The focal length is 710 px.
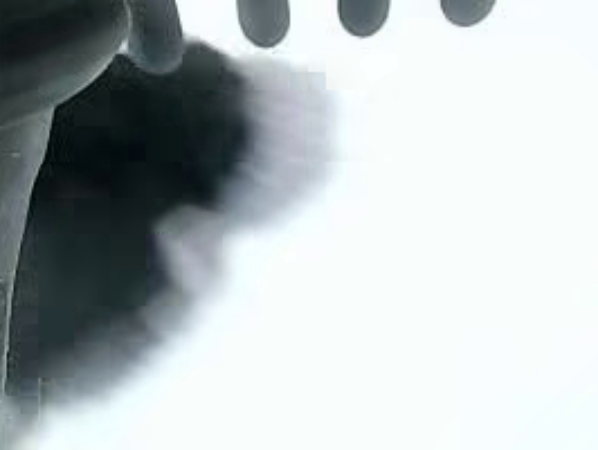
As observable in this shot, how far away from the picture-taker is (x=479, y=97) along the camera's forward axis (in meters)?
0.31

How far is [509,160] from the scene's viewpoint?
0.980 feet

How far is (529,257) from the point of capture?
282 mm

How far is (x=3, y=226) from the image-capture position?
7.0cm

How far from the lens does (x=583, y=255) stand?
0.28 m

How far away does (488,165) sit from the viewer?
30.1 cm

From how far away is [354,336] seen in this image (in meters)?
0.29
